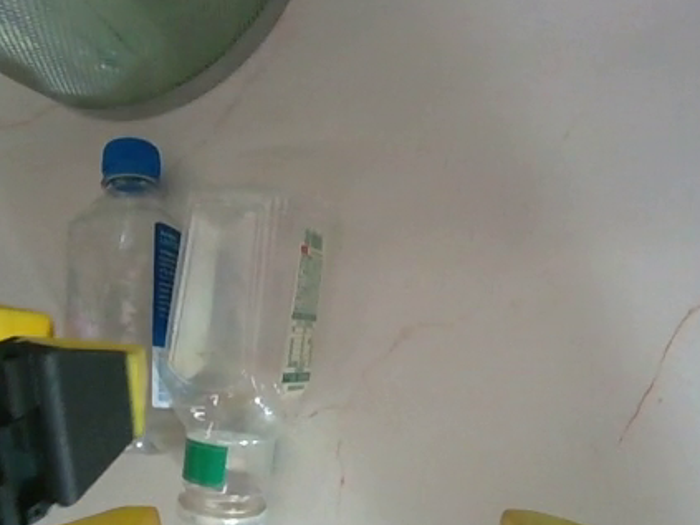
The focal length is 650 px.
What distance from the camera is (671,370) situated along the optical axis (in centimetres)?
26.7

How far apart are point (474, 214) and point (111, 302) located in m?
0.184

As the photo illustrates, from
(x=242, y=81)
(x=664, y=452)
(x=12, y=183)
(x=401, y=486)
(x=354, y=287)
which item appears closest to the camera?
(x=664, y=452)

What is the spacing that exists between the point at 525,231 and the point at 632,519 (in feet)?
0.423

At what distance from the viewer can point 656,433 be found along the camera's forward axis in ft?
0.863

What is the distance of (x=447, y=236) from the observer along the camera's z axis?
31.1 cm

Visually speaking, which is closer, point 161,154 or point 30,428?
point 30,428

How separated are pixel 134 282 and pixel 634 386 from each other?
23.4 centimetres

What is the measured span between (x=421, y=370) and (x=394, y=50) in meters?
0.166

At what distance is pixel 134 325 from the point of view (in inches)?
12.50

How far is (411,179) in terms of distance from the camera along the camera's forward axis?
12.75 inches

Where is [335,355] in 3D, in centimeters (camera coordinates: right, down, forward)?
(-0.7, 4.5, 31.3)

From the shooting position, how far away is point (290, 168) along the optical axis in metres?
0.347

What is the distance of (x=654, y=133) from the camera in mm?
294

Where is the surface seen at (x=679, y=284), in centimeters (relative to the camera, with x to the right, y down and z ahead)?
(13.7, 0.9, 27.5)

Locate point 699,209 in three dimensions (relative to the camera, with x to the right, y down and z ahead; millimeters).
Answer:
(147, -22, 280)

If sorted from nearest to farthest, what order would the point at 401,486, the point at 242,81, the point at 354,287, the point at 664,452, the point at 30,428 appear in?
the point at 30,428 < the point at 664,452 < the point at 401,486 < the point at 354,287 < the point at 242,81

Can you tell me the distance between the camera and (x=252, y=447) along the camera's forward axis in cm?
29.7

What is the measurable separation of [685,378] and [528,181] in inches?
4.24

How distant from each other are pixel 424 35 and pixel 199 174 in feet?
0.461

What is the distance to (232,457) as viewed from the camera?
29.1 cm

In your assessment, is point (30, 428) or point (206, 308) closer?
point (30, 428)

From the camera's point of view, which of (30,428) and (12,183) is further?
(12,183)
